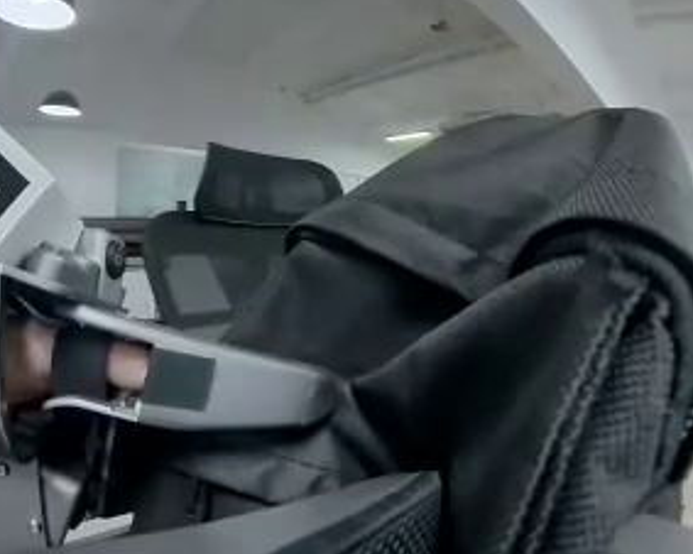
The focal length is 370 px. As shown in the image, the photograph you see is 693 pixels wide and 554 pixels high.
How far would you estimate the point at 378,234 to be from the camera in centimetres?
14.7

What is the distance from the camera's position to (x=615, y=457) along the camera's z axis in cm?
6.0

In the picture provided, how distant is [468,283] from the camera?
0.405 ft

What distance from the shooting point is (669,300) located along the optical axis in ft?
0.216

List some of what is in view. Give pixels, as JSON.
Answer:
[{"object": "padded mesh strap", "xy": [574, 432]}]

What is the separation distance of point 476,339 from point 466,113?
6456mm

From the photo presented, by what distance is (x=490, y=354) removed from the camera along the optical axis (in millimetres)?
92

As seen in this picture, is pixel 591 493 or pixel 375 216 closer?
pixel 591 493

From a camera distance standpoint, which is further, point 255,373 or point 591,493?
point 255,373

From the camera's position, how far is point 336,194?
903 mm

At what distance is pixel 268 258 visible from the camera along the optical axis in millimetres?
802

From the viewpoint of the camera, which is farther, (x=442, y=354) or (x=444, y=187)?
(x=444, y=187)

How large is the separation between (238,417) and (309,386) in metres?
0.026

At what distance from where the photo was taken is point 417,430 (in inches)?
4.27

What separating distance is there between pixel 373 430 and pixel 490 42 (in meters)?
4.768

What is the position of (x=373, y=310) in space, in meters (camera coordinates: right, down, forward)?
(0.010, 0.013, 0.144)

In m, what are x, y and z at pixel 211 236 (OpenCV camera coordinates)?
(-0.259, -0.077, 0.722)
